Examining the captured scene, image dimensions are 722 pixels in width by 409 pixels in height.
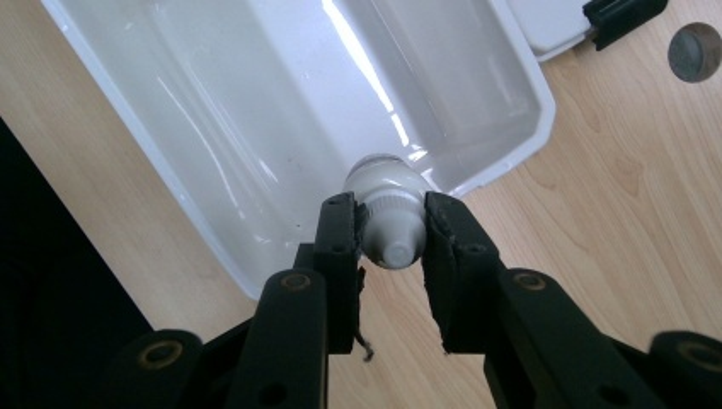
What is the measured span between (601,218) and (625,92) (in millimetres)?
109

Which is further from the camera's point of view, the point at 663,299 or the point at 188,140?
the point at 663,299

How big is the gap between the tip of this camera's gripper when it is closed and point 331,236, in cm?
3.2

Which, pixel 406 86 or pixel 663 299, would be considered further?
pixel 663 299

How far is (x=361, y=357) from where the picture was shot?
31.9 centimetres

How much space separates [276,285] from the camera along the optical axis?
2.79 inches

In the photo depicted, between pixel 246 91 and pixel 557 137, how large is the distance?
0.853 ft

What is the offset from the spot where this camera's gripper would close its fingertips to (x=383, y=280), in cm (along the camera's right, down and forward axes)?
(1.1, 5.8, 20.2)

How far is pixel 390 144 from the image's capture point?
0.992ft

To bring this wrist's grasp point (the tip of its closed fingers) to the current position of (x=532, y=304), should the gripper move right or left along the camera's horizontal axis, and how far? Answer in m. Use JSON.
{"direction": "right", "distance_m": 0.021}

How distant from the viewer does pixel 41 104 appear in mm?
280

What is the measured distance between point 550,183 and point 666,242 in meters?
0.124

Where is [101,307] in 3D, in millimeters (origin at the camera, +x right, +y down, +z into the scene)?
(-308, 123, 436)

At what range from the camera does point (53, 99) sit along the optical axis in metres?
0.281

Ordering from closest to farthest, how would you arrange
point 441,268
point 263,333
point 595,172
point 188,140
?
1. point 263,333
2. point 441,268
3. point 188,140
4. point 595,172

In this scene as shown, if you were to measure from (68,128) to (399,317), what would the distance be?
0.304m

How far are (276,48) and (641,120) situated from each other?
0.313 m

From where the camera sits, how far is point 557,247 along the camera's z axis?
322 millimetres

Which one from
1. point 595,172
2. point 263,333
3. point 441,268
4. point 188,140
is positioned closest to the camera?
point 263,333

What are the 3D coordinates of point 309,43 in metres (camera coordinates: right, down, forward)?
(-0.040, -0.126, 0.289)

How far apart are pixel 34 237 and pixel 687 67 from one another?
68.6 centimetres

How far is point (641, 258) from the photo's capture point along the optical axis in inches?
12.97

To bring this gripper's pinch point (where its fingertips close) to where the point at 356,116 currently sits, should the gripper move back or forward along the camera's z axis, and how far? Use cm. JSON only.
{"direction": "forward", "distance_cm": 18.6}

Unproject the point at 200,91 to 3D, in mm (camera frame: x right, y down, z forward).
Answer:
(-125, -88, 287)

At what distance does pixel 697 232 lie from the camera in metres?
0.331

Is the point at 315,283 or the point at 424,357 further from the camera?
the point at 424,357

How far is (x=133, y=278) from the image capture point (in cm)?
29.9
